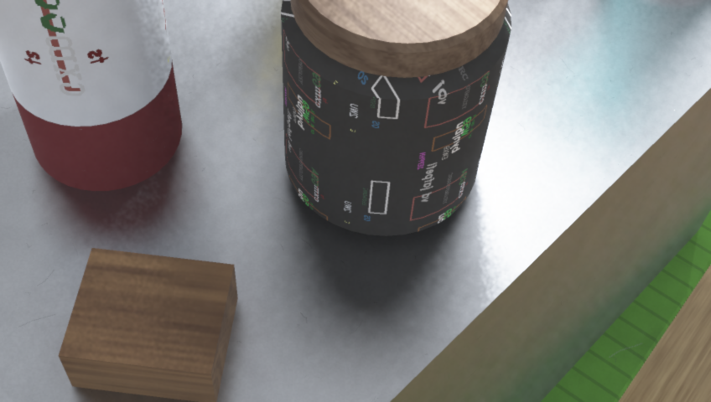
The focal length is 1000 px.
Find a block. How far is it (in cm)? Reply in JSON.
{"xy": [151, 326], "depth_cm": 33.0}
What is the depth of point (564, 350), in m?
0.593
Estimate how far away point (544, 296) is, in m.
0.440
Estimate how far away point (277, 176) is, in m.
0.396
